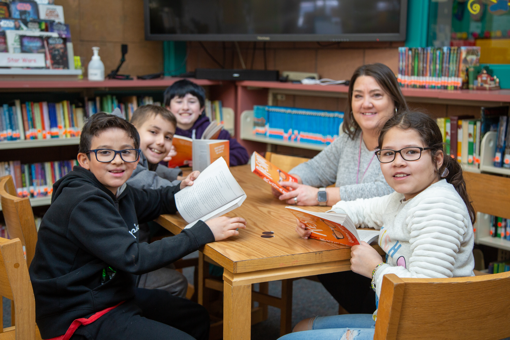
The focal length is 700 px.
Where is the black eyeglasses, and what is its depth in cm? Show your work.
Location: (403, 152)
Edge pixels: (377, 156), (433, 148)
Size in the image = sqrt((433 - 377)**2 + (156 - 148)**2) = 57 px
Actual size ~ 13.4 cm
Depth = focal length * actual size / size in the image = 700 * 13.4 / 57 = 164.6 cm
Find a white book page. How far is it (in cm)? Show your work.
Location: (208, 192)
Edge pixels: (180, 213), (231, 174)
Size in the image = sqrt((231 - 180)**2 + (213 - 174)**2) = 64 px
Actual size ~ 16.6 cm
Depth = focal length * actual size / size in the image = 700 * 16.6 / 64 = 181.6 cm
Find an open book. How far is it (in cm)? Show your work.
Location: (333, 227)
Edge pixels: (286, 207), (377, 239)
Size in the image = sqrt((377 - 286)**2 + (239 - 207)**2) = 96 px
Actual size ~ 22.8 cm
Depth = focal length * actual size / size in the image = 700 * 22.8 / 96 = 166.2 cm
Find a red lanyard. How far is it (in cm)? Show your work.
Location: (360, 160)
Edge pixels: (361, 180), (362, 131)
Size in the image = sqrt((362 - 361)**2 + (180 - 131)**2) = 49 px
Actual size ~ 15.0 cm
Depth = focal length * actual size / size in the image = 700 * 15.0 / 49 = 214.3 cm
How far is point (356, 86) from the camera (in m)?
2.153
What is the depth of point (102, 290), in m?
1.681
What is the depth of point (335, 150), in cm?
226.2
